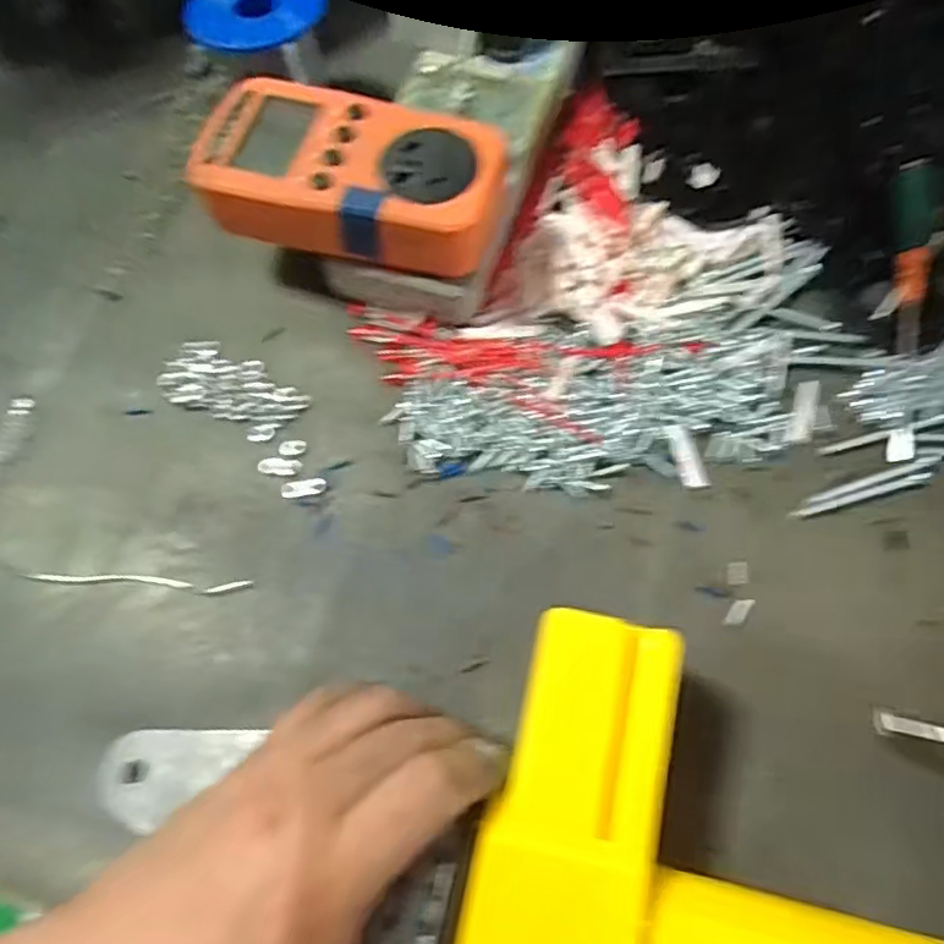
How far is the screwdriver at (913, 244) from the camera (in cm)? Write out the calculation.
Edge pixels: (916, 159), (916, 352)
Actual span parallel to the image plane ≈ 9.1 cm
Apparent span = 352 - 159 = 193 px
Focal length ≈ 690 px
Distance = focal length * actual span / apparent span = 690 * 9.1 / 193 = 32.5 cm
